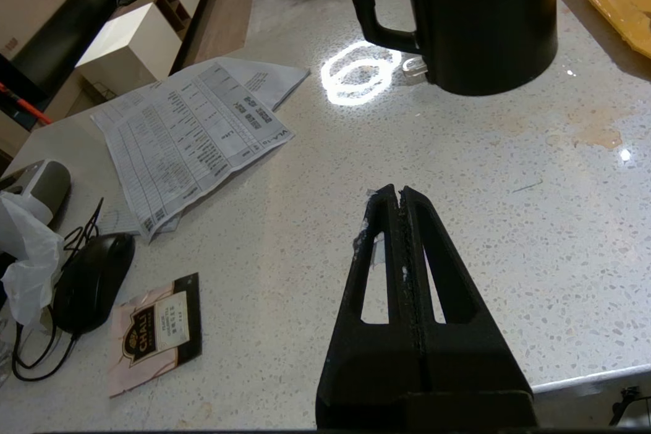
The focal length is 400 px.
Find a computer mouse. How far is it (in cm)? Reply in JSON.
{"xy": [95, 272], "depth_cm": 39.4}
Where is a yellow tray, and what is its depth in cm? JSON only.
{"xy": [639, 10], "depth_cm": 36.3}
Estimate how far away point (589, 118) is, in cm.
34.5
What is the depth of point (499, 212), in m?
0.320
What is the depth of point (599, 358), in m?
0.241
